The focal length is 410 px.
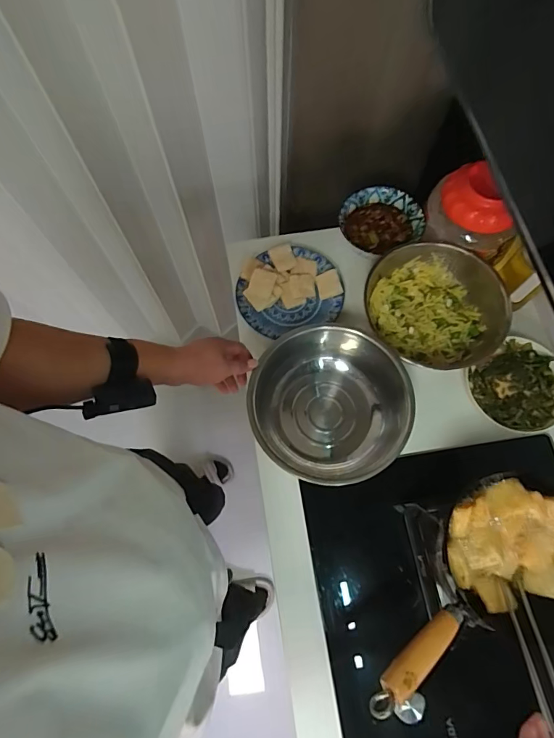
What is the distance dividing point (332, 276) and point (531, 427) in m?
0.443

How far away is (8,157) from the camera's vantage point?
913mm

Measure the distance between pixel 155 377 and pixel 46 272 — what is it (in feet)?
2.710

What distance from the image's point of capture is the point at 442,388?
0.703m

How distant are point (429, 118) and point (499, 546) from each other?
96.6cm

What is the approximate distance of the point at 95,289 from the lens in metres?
1.269

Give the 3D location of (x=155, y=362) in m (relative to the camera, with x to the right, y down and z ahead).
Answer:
(-0.169, -0.010, 0.574)

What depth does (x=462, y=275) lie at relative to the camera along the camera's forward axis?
79.3cm

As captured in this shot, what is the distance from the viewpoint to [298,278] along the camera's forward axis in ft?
2.642

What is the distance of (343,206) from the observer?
2.662ft

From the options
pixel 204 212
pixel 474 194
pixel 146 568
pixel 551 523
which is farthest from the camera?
pixel 204 212

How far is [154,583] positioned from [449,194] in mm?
760

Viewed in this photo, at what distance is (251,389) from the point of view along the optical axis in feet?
2.202

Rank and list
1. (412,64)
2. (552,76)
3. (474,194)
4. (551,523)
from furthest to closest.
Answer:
(412,64), (474,194), (551,523), (552,76)

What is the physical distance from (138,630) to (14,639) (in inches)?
4.41

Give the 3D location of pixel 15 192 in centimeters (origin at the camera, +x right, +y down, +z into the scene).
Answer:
(-62.7, -42.3, 98.8)

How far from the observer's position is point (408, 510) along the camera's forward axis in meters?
0.669

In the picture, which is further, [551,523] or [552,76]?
[551,523]

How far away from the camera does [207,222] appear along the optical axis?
113.3cm

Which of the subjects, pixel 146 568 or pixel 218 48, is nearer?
pixel 146 568

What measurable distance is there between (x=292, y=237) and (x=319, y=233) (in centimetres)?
5.8

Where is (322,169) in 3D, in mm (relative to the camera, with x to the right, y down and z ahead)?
(128, -565, 1166)
